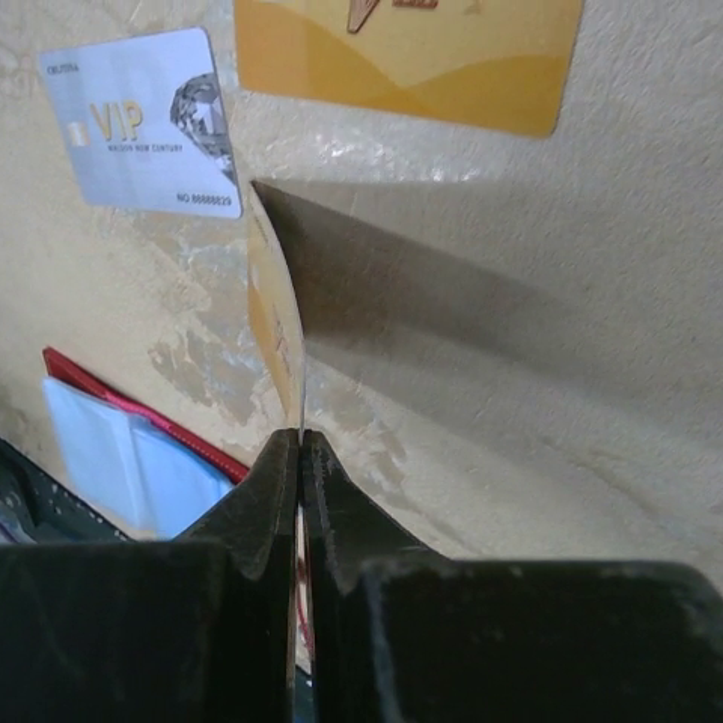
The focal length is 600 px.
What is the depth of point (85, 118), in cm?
20.7
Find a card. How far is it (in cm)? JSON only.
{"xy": [136, 101], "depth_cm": 18.8}
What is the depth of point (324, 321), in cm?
18.7
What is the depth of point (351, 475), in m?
0.219
